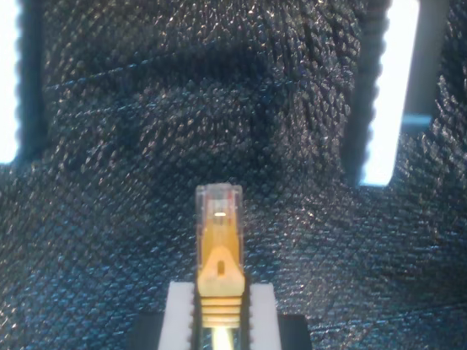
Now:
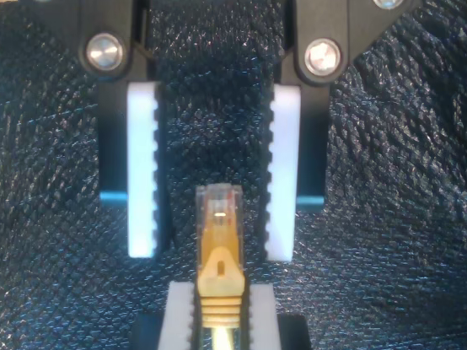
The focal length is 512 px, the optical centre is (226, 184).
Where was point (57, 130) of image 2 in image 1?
[61, 100]
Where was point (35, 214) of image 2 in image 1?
[39, 186]
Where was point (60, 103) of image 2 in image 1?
[63, 73]
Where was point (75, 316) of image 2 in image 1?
[80, 289]
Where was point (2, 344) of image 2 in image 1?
[6, 318]
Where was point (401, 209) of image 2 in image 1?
[411, 178]
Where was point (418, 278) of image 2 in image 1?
[428, 247]
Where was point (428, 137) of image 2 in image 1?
[438, 105]
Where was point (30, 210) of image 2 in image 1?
[34, 182]
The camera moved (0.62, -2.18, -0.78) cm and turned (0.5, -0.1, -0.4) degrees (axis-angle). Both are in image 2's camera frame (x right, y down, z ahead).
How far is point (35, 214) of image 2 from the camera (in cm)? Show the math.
Match in image 1: (39, 186)
Lens distortion: small
With the camera's turn undone = (39, 186) rotated by (-0.5, 0.1, 0.4) degrees = (40, 189)
Parallax in y = 189 - 214 = -25 px
Pixels from centre = 189 - 184 = 5 px
Depth = (focal length * move down - pixels from centre * move ahead) / parallax = (512 * (-2.18) - 5 * (-0.78)) / (-25) = (-1116.16 - (-3.9)) / (-25) = -1112.26 / (-25) = 44.5 cm
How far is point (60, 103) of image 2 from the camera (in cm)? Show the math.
Match in image 1: (63, 73)
Lens distortion: small
With the camera's turn undone = (63, 73) rotated by (-0.5, 0.1, 0.4) degrees = (65, 77)
Parallax in y = 77 - 103 = -26 px
Pixels from centre = 77 - 184 = -107 px
Depth = (focal length * move down - pixels from centre * move ahead) / parallax = (512 * (-2.18) - (-107) * (-0.78)) / (-26) = (-1116.16 - 83.46) / (-26) = -1199.62 / (-26) = 46.1 cm
